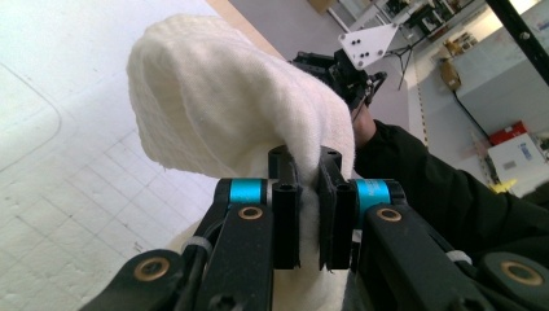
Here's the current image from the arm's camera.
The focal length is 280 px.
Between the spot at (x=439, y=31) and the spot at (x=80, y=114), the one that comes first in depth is the spot at (x=80, y=114).
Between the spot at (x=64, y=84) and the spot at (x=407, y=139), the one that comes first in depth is the spot at (x=64, y=84).
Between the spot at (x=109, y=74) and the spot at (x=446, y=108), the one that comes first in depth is the spot at (x=109, y=74).
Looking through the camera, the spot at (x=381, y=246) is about 6.1 cm away.
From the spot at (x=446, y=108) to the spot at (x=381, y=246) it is 563.8 cm.
